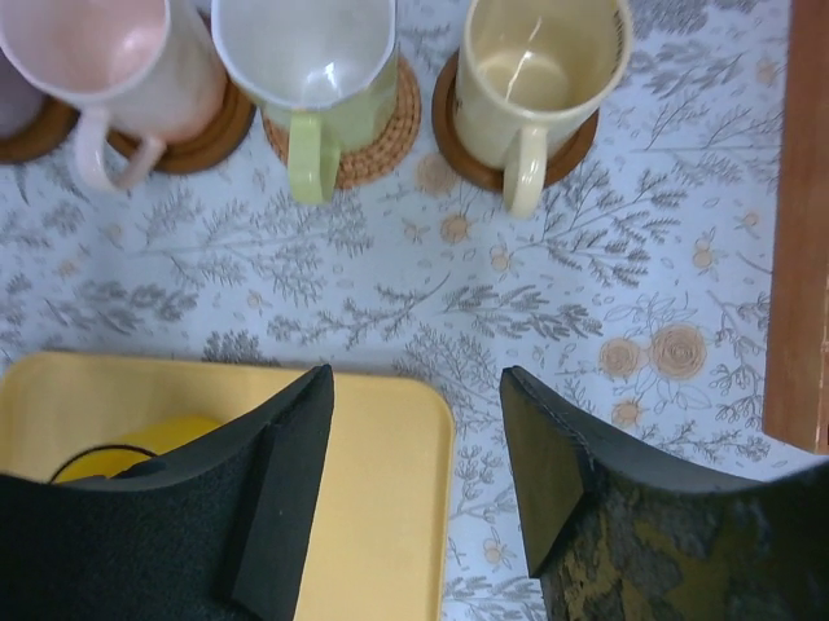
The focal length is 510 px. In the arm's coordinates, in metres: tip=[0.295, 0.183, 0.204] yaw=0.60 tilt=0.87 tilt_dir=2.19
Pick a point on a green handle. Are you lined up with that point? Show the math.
Green handle: pixel (312, 149)
Spot straight below the gripper: (425, 343)
Error right in the picture ≈ -0.051 m
Error up in the picture ≈ 0.097 m
Picture right, in the arm's axes = (cos(yaw), sin(yaw)) = (cos(0.60), sin(0.60)) = (0.825, 0.565)
Picture up, in the arm's axes = (-sin(yaw), cos(yaw)) = (-0.565, 0.825)
Move = error right × picture right + error up × picture up = -0.051 × (0.825, 0.565) + 0.097 × (-0.565, 0.825) = (-0.097, 0.051) m
Target = tip + move = (0.295, 0.183) + (-0.097, 0.051) = (0.198, 0.234) m
Distance to move = √((-0.097)² + 0.051²) = 0.110 m
Lined up (within 0.02 m)? 0.110 ≥ 0.02, so no
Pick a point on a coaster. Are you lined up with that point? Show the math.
Coaster: pixel (376, 161)
Spot straight below the gripper: (425, 343)
Error right in the picture ≈ -0.033 m
Error up in the picture ≈ 0.122 m
Picture right, in the arm's axes = (cos(yaw), sin(yaw)) = (cos(0.60), sin(0.60)) = (0.825, 0.565)
Picture up, in the arm's axes = (-sin(yaw), cos(yaw)) = (-0.565, 0.825)
Move = error right × picture right + error up × picture up = -0.033 × (0.825, 0.565) + 0.122 × (-0.565, 0.825) = (-0.096, 0.082) m
Target = tip + move = (0.295, 0.183) + (-0.096, 0.082) = (0.199, 0.265) m
Distance to move = √((-0.096)² + 0.082²) = 0.126 m
Lined up (within 0.02 m)? 0.126 ≥ 0.02, so no
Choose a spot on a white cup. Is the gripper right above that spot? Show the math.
White cup: pixel (539, 64)
Spot straight below the gripper: (425, 343)
Error right in the picture ≈ 0.073 m
Error up in the picture ≈ 0.180 m
Picture right, in the arm's axes = (cos(yaw), sin(yaw)) = (cos(0.60), sin(0.60)) = (0.825, 0.565)
Picture up, in the arm's axes = (-sin(yaw), cos(yaw)) = (-0.565, 0.825)
Move = error right × picture right + error up × picture up = 0.073 × (0.825, 0.565) + 0.180 × (-0.565, 0.825) = (-0.041, 0.190) m
Target = tip + move = (0.295, 0.183) + (-0.041, 0.190) = (0.254, 0.373) m
Distance to move = √((-0.041)² + 0.190²) = 0.194 m
Lined up (within 0.02 m)? 0.194 ≥ 0.02, so no
